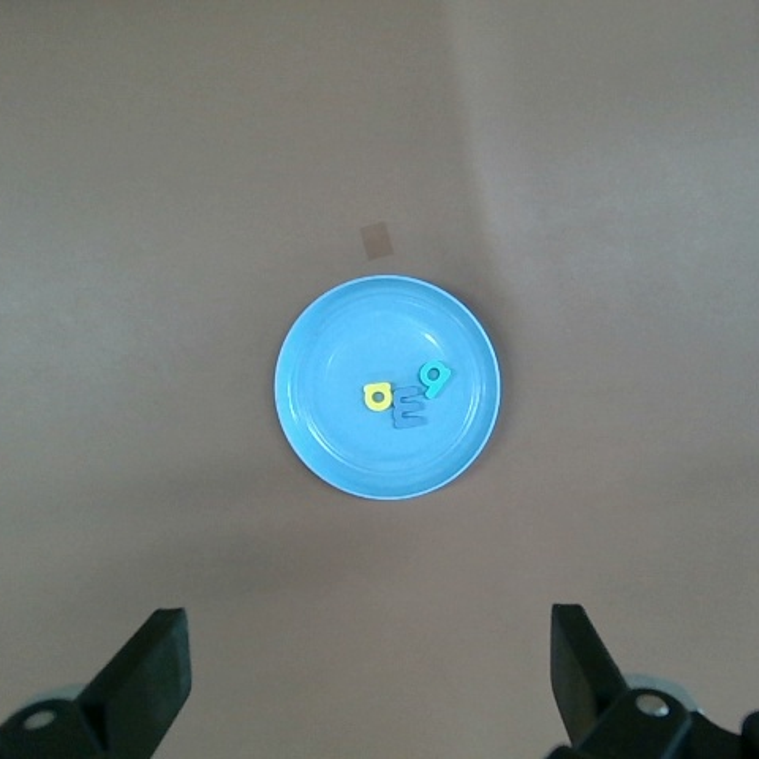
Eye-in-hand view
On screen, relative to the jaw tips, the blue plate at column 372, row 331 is higher.
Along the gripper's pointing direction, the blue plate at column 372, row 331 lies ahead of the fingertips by 40 cm.
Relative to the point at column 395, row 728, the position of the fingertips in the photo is higher.
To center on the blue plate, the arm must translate left.
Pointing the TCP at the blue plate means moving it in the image up.
